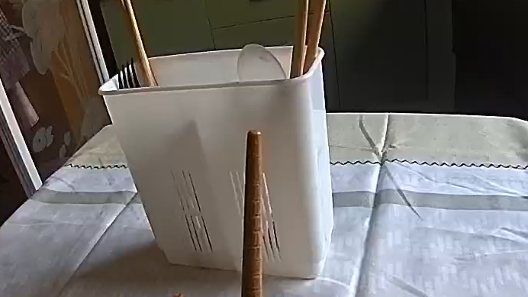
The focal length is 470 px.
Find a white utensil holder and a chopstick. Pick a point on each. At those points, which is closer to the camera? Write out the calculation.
White utensil holder: pixel (180, 131), depth ≈ 29.6 cm
Chopstick: pixel (142, 66), depth ≈ 33.1 cm
Compare the depths: 29.6 < 33.1
Answer: white utensil holder
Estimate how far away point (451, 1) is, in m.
1.406
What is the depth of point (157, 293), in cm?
36.5
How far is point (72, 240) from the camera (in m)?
0.444
